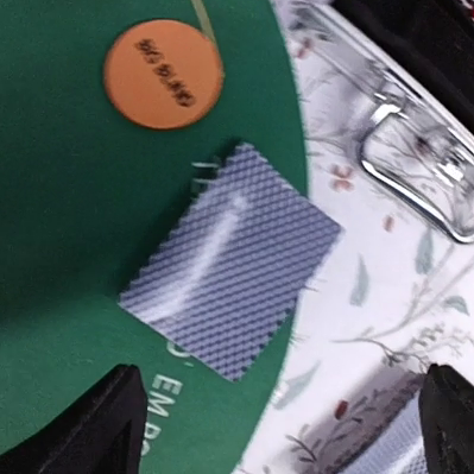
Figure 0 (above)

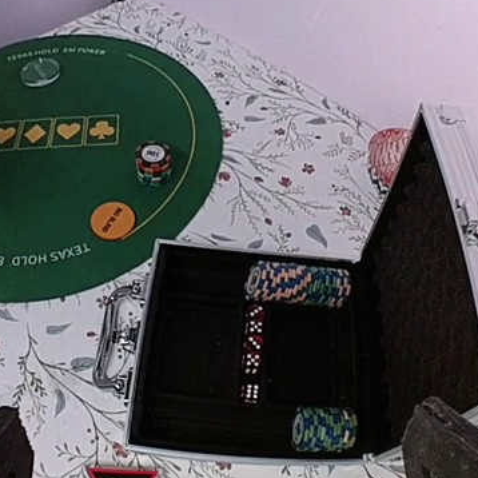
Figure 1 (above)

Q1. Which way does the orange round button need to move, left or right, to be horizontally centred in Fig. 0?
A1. right

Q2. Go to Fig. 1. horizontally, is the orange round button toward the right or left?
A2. left

